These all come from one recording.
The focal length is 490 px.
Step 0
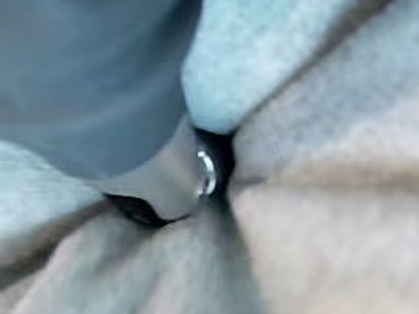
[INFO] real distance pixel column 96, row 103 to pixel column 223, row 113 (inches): 1
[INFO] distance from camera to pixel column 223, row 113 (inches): 3
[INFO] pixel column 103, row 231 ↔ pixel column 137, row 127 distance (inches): 1
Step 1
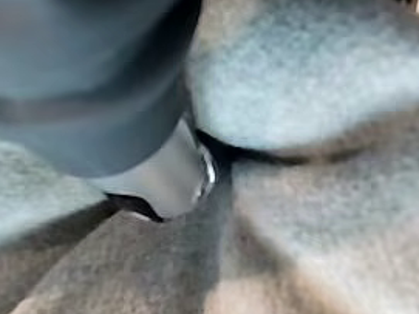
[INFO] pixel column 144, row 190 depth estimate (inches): 4
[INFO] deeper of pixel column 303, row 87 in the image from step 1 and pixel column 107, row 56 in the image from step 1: pixel column 303, row 87 in the image from step 1
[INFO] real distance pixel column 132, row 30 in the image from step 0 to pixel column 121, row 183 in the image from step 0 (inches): 1
